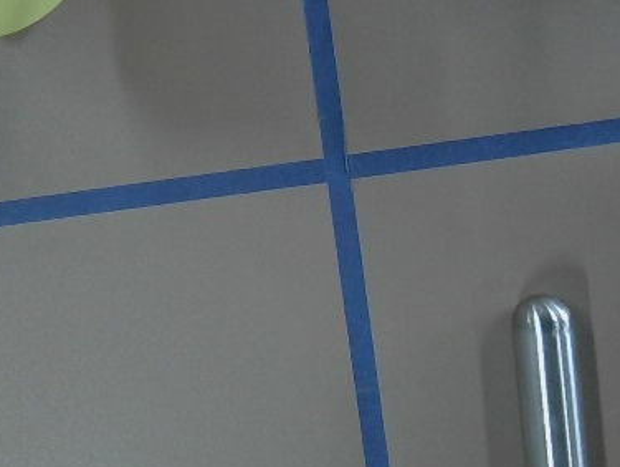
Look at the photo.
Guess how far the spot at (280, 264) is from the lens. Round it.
12 in

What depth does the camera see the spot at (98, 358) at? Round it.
13 in

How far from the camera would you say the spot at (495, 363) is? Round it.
13 in

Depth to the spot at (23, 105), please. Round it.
12 in

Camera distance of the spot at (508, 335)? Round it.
12 in

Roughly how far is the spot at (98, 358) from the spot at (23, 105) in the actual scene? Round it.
4 in

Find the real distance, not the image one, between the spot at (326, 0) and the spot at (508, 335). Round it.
6 in

